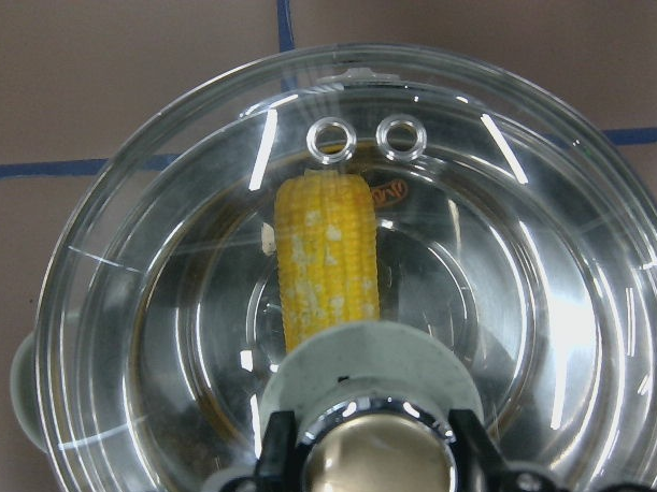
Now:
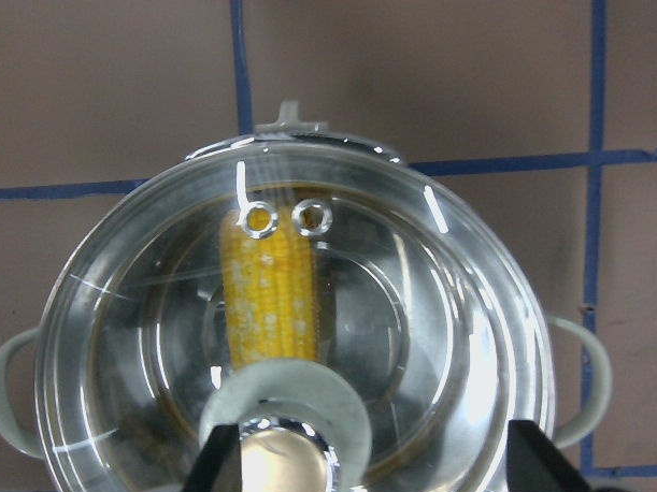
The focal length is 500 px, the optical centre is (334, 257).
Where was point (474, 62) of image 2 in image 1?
[543, 27]
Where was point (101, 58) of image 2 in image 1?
[133, 20]
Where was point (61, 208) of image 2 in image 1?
[86, 186]
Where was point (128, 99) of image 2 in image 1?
[162, 65]
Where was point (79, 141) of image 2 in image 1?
[106, 111]
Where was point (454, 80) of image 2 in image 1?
[521, 45]
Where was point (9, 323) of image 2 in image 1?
[26, 314]
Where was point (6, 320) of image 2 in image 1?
[23, 310]
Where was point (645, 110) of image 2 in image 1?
out of view
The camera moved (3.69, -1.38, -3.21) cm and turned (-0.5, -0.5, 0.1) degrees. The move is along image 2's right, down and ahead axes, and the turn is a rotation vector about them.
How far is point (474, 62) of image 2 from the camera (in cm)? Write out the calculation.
In image 1: (543, 27)
Lens distortion: small
With the camera's turn undone = (543, 27) rotated by (0.5, 0.5, -0.1) degrees = (549, 20)
Shift in x = 549 - 474 = 75 px
Pixels from centre = 549 - 334 = 215 px
Depth = (focal length * move right - pixels from centre * move ahead) / shift = (500 * 3.69 - 215 * (-3.21)) / 75 = (1845 - (-690.15)) / 75 = 2535.15 / 75 = 33.8 cm
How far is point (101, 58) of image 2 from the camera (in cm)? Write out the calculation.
In image 1: (133, 20)
Lens distortion: small
With the camera's turn undone = (133, 20) rotated by (0.5, 0.5, -0.1) degrees = (137, 16)
Shift in y = 16 - 58 = -42 px
Pixels from centre = 16 - 257 = -241 px
Depth = (focal length * move down - pixels from centre * move ahead) / shift = (500 * (-1.38) - (-241) * (-3.21)) / (-42) = (-690 - 773.61) / (-42) = -1463.61 / (-42) = 34.8 cm
